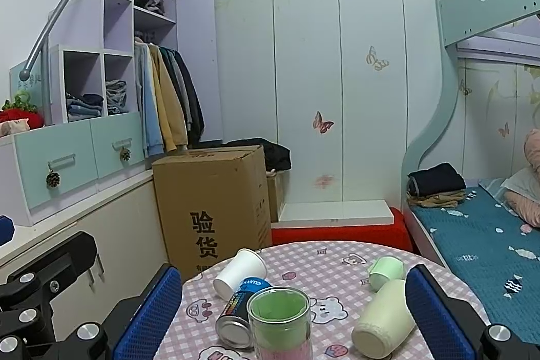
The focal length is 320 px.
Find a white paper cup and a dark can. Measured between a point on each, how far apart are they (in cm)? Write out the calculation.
White paper cup: pixel (247, 265), depth ≈ 56.0 cm
Dark can: pixel (233, 329), depth ≈ 40.2 cm
Difference across the image ≈ 5.5 cm
Depth difference = 56.0 − 40.2 = 15.8 cm
Total distance = √(difference across the image² + depth difference²) = √(5.5² + 15.8²) = 16.7 cm
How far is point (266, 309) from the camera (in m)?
0.340
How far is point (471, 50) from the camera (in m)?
1.611
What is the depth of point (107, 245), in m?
0.997
